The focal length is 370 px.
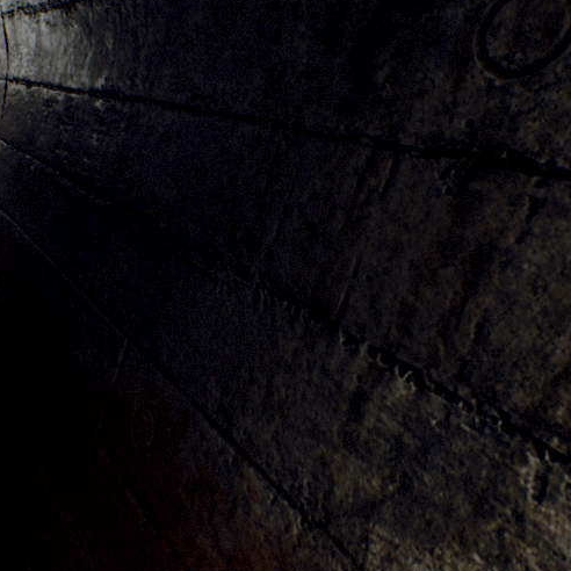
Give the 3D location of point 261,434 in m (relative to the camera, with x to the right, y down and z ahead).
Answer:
(-0.05, 0.30, 0.77)

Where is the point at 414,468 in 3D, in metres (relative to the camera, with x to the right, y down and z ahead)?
(0.20, 0.28, 0.57)

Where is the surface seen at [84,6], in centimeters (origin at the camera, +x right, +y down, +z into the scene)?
(-74, -103, 134)

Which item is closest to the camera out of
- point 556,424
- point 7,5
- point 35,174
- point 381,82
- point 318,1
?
point 556,424

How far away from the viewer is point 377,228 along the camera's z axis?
63cm

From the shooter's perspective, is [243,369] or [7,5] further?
[7,5]

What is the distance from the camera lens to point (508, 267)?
50cm

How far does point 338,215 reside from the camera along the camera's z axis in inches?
26.9

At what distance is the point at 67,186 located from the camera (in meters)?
1.50

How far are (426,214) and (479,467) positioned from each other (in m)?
0.37

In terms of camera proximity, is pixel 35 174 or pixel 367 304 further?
pixel 35 174

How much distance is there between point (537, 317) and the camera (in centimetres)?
48

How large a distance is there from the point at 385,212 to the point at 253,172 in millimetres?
345

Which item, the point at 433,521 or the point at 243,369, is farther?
the point at 243,369

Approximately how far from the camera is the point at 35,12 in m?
1.68

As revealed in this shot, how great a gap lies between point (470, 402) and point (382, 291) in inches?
8.2

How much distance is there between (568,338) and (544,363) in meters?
0.04

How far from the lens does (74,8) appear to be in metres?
1.40

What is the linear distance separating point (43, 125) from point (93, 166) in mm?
641

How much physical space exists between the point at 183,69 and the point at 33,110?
1333 mm

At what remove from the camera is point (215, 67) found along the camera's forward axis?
0.90 m

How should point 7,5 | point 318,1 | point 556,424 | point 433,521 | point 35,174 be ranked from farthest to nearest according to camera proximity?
1. point 7,5
2. point 35,174
3. point 318,1
4. point 433,521
5. point 556,424

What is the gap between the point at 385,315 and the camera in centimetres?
62
